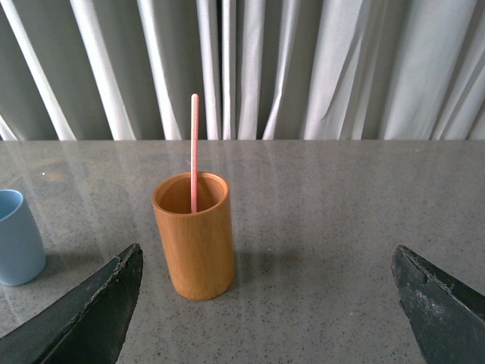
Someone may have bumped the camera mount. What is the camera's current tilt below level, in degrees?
33
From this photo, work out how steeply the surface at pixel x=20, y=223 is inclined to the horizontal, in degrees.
82
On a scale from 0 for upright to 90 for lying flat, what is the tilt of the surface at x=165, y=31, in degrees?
0
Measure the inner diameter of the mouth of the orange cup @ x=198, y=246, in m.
0.077
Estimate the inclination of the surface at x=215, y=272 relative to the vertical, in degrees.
0
